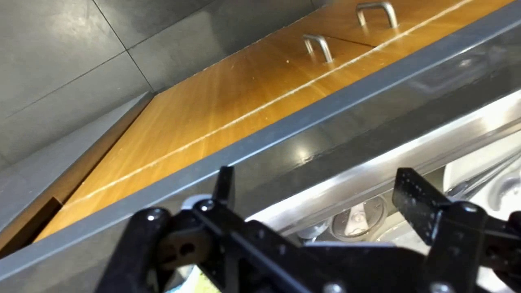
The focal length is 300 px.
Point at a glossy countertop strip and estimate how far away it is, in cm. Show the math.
Pixel: (58, 265)
Opposite edges: (255, 133), (287, 197)
Span in pixels = sqrt((287 - 255)^2 + (197 - 133)^2) = 72 px
Actual span ≈ 5.6 cm
Depth = focal length * actual span / span in pixels = 300 * 5.6 / 72 = 23.3 cm
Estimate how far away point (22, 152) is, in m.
1.097
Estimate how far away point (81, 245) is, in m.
0.233
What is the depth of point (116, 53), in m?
0.979
